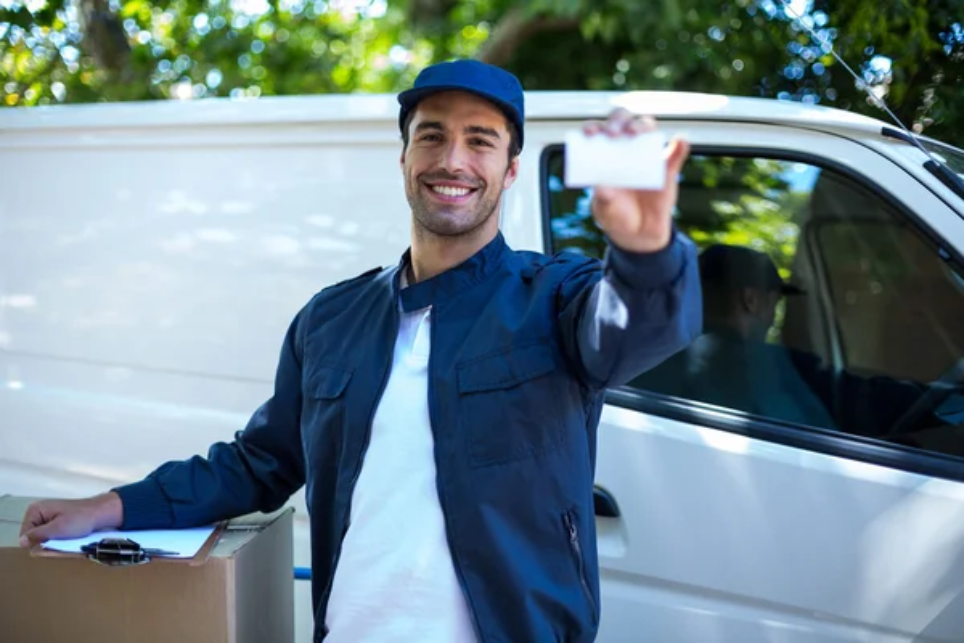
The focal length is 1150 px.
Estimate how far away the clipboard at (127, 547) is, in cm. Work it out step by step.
Endpoints: (32, 553), (214, 541)
True size: about 30.4 cm
Size in pixels = sqrt((214 - 32)^2 + (553 - 541)^2) = 182 px
Distance = focal length * true size / size in pixels = 1150 * 30.4 / 182 = 192.1 cm
